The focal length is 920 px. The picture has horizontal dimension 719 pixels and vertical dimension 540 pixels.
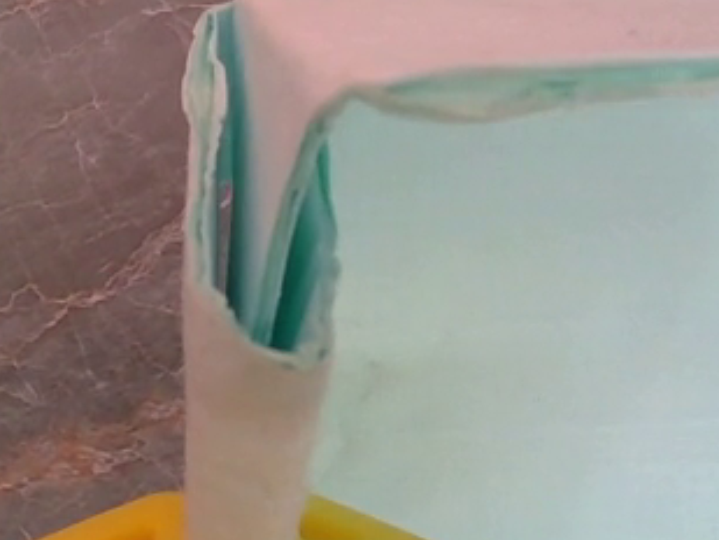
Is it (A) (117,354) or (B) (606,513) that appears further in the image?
(A) (117,354)

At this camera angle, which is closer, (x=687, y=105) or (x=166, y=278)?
(x=687, y=105)

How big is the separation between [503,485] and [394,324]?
0.03 m

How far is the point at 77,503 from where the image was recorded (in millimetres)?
170

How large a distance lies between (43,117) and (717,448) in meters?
0.15

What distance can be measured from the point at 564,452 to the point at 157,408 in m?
0.09

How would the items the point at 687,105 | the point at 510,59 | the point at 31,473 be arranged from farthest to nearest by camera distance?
the point at 31,473 → the point at 687,105 → the point at 510,59

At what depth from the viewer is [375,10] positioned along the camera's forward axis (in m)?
0.07

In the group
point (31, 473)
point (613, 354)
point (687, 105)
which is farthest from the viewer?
point (31, 473)

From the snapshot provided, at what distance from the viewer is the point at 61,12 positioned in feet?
0.69

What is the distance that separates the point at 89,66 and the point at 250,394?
176 millimetres

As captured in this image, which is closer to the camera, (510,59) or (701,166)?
(510,59)

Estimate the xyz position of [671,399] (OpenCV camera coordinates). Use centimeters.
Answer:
(3.6, 1.5, 11.6)

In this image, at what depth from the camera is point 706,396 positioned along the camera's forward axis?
0.384ft

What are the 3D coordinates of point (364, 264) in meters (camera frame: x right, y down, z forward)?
(0.000, -0.001, 0.094)

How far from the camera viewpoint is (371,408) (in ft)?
0.35

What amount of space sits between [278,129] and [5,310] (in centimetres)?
13.6

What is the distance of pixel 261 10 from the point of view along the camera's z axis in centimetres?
7.4

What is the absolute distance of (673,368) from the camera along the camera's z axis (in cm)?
11.3

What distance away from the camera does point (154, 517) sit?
0.276 ft

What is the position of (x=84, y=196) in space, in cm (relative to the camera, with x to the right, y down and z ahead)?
(-6.0, -1.6, 19.4)

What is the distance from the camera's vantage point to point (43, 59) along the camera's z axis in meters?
0.21

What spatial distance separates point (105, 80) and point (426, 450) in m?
0.13
